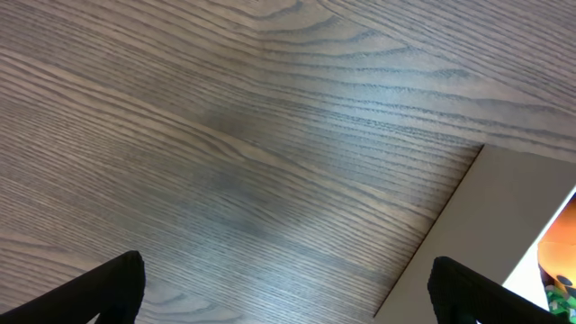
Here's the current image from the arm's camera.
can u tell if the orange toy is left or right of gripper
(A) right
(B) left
A
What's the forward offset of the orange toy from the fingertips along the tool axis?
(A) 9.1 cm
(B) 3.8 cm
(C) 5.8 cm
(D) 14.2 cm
A
